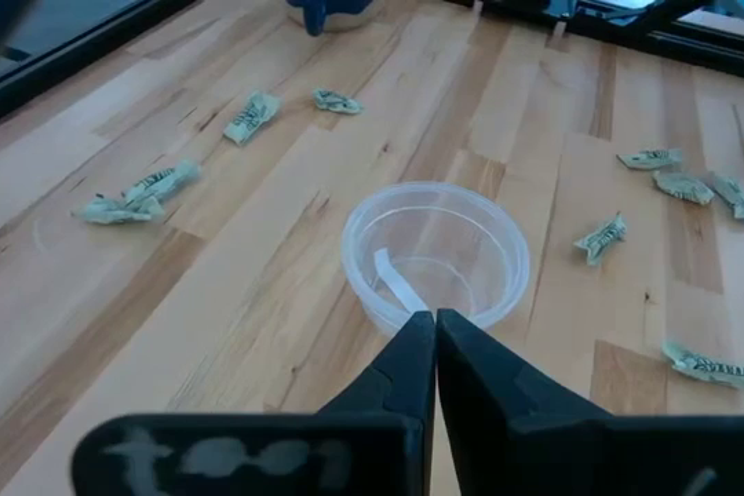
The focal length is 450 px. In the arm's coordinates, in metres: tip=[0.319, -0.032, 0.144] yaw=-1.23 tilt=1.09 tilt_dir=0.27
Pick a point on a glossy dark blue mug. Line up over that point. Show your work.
Glossy dark blue mug: at (314, 21)
Going straight down, the gripper lands at: (376, 491)
Error right in the image ≈ -0.084 m
Error up in the image ≈ 0.407 m
Image right, in the arm's axes = (cos(yaw), sin(yaw)) = (cos(-1.23), sin(-1.23)) = (0.334, -0.942)
Image up, in the arm's axes = (-sin(yaw), cos(yaw)) = (0.942, 0.334)
Move = error right * image right + error up * image up = -0.084 * (0.334, -0.942) + 0.407 * (0.942, 0.334) = (0.355, 0.215) m
New position = tip + move = (0.319, -0.032) + (0.355, 0.215) = (0.674, 0.183) m
Distance to move = sqrt(0.355^2 + 0.215^2) = 0.415 m
Already lined up (within 0.02 m)? 0.415 >= 0.02, so no
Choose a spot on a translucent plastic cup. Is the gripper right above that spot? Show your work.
Translucent plastic cup: at (433, 243)
Going straight down, the gripper lands at: (376, 491)
Error right in the image ≈ 0.031 m
Error up in the image ≈ 0.154 m
Image right, in the arm's axes = (cos(yaw), sin(yaw)) = (cos(-1.23), sin(-1.23)) = (0.334, -0.942)
Image up, in the arm's axes = (-sin(yaw), cos(yaw)) = (0.942, 0.334)
Move = error right * image right + error up * image up = 0.031 * (0.334, -0.942) + 0.154 * (0.942, 0.334) = (0.155, 0.022) m
New position = tip + move = (0.319, -0.032) + (0.155, 0.022) = (0.474, -0.010) m
Distance to move = sqrt(0.155^2 + 0.022^2) = 0.157 m
Lined up (within 0.02 m)? 0.157 >= 0.02, so no
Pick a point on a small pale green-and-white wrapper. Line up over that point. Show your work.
Small pale green-and-white wrapper: at (743, 378)
Going straight down, the gripper lands at: (376, 491)
Error right in the image ≈ 0.217 m
Error up in the image ≈ 0.063 m
Image right, in the arm's axes = (cos(yaw), sin(yaw)) = (cos(-1.23), sin(-1.23)) = (0.334, -0.942)
Image up, in the arm's axes = (-sin(yaw), cos(yaw)) = (0.942, 0.334)
Move = error right * image right + error up * image up = 0.217 * (0.334, -0.942) + 0.063 * (0.942, 0.334) = (0.132, -0.183) m
New position = tip + move = (0.319, -0.032) + (0.132, -0.183) = (0.451, -0.215) m
Distance to move = sqrt(0.132^2 + (-0.183)^2) = 0.226 m
Already lined up (within 0.02 m)? 0.226 >= 0.02, so no
